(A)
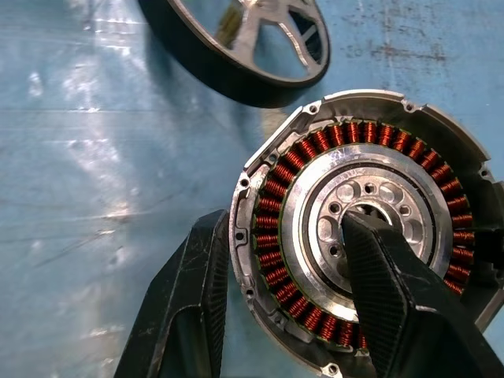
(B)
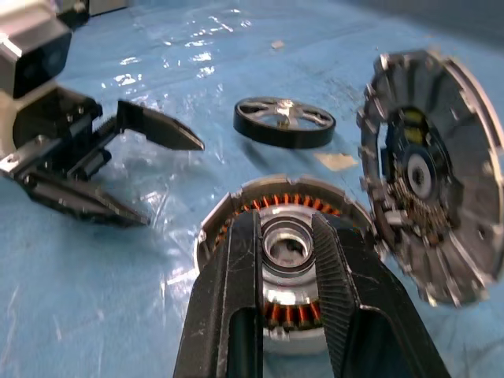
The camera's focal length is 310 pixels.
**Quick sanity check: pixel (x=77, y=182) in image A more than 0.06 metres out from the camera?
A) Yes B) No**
A)

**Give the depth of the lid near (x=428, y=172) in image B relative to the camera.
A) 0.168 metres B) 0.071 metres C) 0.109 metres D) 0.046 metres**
C)

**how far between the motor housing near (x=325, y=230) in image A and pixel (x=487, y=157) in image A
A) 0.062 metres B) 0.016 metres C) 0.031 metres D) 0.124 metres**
A)

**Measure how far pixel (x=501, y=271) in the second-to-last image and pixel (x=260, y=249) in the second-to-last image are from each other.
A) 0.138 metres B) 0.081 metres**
B)

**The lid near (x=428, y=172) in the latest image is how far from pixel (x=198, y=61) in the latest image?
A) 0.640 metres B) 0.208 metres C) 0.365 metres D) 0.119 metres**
C)

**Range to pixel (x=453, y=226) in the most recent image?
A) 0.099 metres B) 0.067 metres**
A)

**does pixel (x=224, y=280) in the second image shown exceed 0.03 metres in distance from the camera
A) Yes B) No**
A)

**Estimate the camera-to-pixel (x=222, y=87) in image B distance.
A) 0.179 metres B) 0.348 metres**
B)

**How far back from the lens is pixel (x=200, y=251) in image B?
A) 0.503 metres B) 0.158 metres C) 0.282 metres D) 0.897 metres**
B)

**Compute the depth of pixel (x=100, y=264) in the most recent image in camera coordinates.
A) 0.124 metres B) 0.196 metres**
B)

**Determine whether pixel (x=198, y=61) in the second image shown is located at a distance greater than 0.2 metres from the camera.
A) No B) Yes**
B)

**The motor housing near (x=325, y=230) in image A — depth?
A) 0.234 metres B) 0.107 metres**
B)

